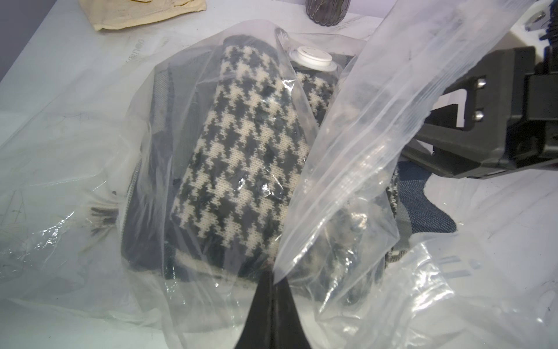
1. what depth is the black-and-white houndstooth scarf at (241, 151) at
Give it in mm. A rough figure will do.
168
2. When you look at this photo, can you tell me which of the two, the point at (199, 13) or the point at (483, 230), is positioned farther away from the camera that took it?
point at (199, 13)
3. what is distance of the point at (103, 75) to the camera
Give it in mm. A rough figure will do.
342
4. I need the actual distance from the black-and-white houndstooth scarf at (241, 151) to the point at (127, 74), not the on-screen one. Give it in mm. A rough figure will do.
333
5. Is the point at (127, 74) less than 200 mm away from where the picture was taken?
no
6. Is the point at (97, 195) less than 400 mm out from the lens?
yes
7. i need the depth for the point at (254, 134)
Give it in mm. A rough figure will do.
172
8. What's the straight distance from the point at (199, 13) over to the point at (92, 36)? Give it in mm. A rough figure will do.
211
